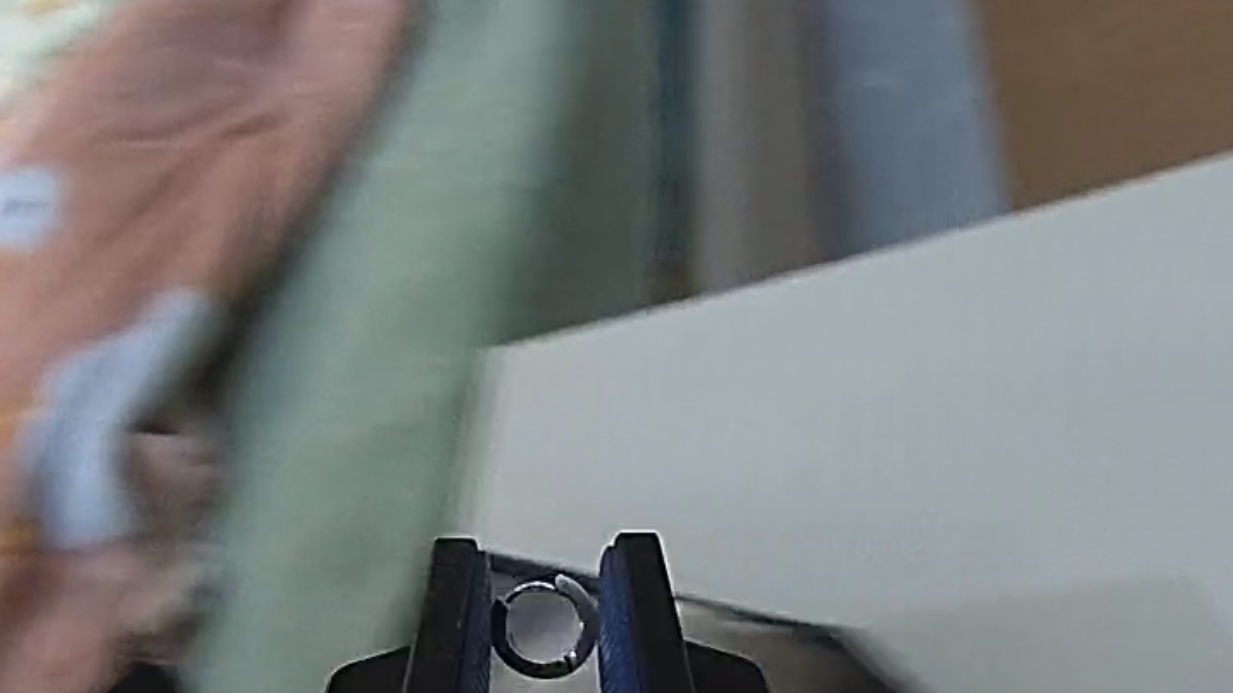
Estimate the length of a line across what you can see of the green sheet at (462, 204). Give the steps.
Real size ≈ 15.5 cm
Edges: (345, 170), (655, 261)
Size in the image = √((655 - 345)² + (261 - 170)²) = 323 px
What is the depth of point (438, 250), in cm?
43.5
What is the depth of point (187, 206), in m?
0.51
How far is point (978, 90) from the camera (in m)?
0.88
